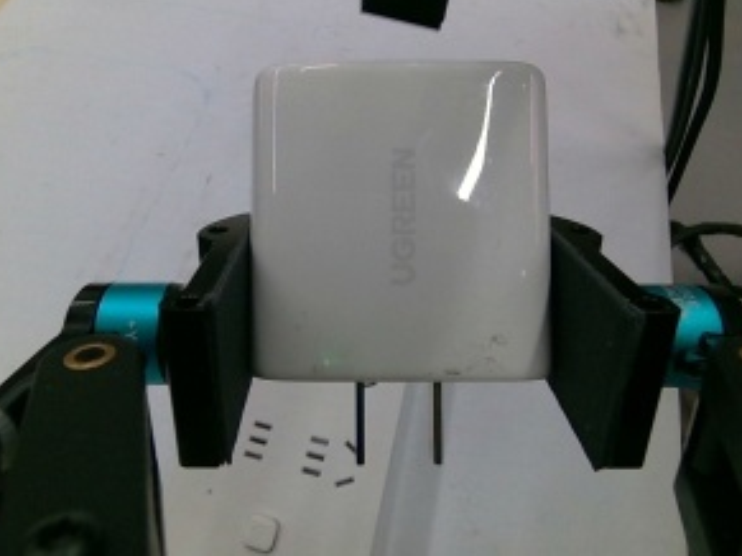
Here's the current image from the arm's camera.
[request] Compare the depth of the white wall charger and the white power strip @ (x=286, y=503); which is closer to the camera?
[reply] white wall charger
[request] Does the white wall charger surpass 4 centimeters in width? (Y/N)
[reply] Y
